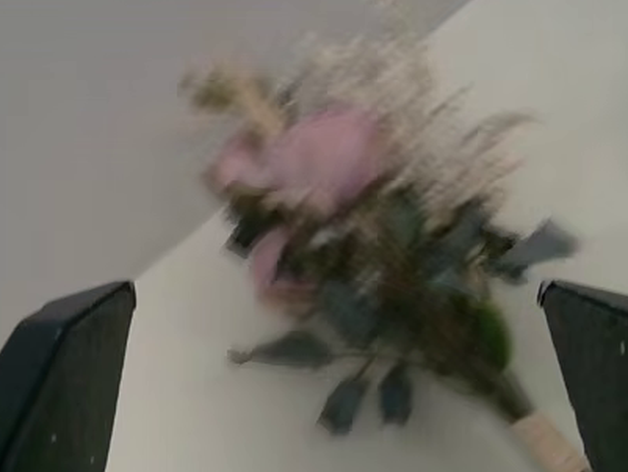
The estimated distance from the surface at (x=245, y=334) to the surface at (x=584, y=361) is 7.9 inches.
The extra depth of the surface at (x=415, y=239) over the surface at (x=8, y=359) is 6.2 inches.
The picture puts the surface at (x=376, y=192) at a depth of 9.0 inches.
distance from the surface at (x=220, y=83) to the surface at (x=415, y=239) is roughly 5.8 inches
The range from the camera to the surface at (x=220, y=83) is 12.5 inches.
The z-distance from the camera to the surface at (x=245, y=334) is 11.0 inches.
